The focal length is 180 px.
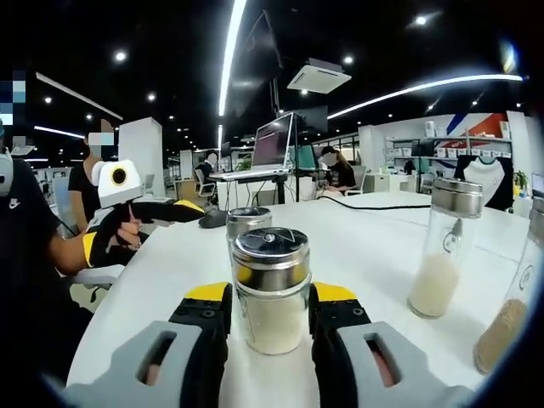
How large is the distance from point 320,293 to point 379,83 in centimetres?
451.1

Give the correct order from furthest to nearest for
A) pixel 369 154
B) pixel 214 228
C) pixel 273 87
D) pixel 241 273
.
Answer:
pixel 369 154 > pixel 273 87 > pixel 214 228 > pixel 241 273

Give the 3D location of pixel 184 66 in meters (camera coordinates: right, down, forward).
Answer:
(-1.559, -2.503, 2.277)

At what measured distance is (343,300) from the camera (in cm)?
7.7

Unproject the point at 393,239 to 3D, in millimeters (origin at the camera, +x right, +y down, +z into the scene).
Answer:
(228, 66, 273)

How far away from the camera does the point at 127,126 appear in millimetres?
3154

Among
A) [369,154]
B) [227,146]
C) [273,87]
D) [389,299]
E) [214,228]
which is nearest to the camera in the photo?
[389,299]

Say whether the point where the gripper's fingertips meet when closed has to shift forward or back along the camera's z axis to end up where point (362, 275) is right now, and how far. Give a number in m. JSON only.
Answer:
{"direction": "forward", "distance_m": 0.058}

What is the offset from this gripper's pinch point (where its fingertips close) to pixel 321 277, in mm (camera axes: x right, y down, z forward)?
(50, 33, 69)

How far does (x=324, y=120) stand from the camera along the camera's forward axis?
1708mm

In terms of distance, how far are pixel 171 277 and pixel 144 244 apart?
0.166m

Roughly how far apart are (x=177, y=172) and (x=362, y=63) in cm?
623.0

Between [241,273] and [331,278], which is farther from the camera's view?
[331,278]

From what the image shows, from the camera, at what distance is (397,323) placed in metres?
0.100

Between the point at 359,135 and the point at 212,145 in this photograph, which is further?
the point at 212,145

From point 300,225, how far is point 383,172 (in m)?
3.717

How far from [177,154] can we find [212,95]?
9.281 ft

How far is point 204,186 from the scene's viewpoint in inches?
135.42

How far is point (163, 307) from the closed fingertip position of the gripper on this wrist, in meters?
0.133

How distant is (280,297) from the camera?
0.083m

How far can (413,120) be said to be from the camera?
3407 mm

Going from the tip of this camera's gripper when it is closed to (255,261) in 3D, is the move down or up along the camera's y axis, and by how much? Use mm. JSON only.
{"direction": "up", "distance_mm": 28}

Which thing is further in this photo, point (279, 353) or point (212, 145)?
point (212, 145)

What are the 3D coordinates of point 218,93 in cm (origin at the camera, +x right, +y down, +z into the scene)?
(-124.7, -262.3, 357.5)

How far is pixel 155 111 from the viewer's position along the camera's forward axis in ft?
12.036

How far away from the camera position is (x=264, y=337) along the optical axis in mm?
91

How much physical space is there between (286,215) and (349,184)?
191.6 cm
